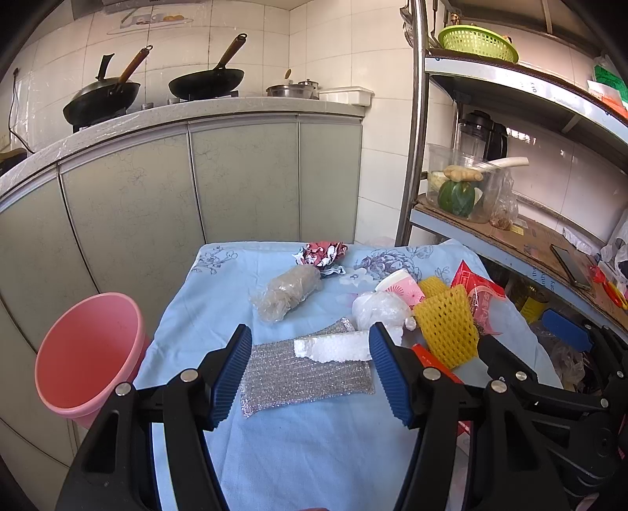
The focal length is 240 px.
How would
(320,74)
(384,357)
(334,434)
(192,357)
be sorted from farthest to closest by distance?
(320,74)
(192,357)
(334,434)
(384,357)

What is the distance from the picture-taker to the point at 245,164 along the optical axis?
2.334 ft

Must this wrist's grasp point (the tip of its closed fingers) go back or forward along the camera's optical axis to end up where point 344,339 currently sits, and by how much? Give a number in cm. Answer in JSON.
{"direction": "forward", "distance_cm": 8.7}

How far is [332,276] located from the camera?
0.36 m

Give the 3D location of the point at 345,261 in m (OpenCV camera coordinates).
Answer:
(0.054, -0.009, 0.390)

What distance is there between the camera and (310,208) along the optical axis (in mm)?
990

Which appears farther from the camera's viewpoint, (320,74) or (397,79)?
(320,74)

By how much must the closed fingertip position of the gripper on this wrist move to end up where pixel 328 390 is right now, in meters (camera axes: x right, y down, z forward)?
(0.015, 0.076, 0.066)

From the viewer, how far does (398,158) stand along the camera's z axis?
0.93 meters

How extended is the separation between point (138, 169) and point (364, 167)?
955mm

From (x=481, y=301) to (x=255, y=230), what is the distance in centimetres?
75.9

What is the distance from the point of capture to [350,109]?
34.22 inches

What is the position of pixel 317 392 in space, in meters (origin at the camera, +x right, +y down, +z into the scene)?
(0.004, 0.111, 0.195)

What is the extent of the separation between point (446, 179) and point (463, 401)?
0.57m

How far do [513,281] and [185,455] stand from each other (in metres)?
0.94

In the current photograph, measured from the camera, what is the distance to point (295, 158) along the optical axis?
0.83 meters

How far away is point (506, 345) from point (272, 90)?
1075mm

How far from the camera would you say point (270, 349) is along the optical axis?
24.1 cm

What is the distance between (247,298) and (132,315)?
0.19m

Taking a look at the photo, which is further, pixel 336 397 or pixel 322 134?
pixel 322 134

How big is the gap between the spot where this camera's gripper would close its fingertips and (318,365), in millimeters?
110

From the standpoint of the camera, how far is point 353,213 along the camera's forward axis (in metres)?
1.21

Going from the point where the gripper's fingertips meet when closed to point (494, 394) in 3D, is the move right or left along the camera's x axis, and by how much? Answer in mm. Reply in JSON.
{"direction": "right", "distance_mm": 63}

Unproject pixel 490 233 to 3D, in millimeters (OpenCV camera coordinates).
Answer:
(405, -76, 438)

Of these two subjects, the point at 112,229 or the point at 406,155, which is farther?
the point at 406,155

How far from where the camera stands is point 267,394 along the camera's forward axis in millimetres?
187

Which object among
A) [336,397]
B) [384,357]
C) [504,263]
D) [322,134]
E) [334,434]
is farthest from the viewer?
[322,134]
